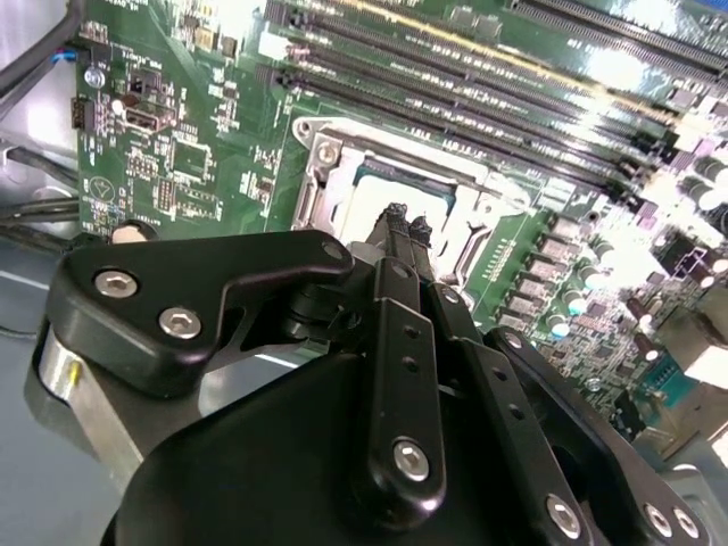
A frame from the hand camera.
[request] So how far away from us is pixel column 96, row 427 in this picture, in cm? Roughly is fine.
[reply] 7 cm.
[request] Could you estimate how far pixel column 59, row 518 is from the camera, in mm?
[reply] Looks like 153 mm.
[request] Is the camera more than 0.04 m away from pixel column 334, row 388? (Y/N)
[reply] Y.
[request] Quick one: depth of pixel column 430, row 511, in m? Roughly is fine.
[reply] About 0.06 m from the camera.
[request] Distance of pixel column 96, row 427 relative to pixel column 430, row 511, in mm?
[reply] Roughly 52 mm.
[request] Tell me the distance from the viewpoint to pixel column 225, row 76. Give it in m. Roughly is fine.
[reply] I'd estimate 0.18 m.
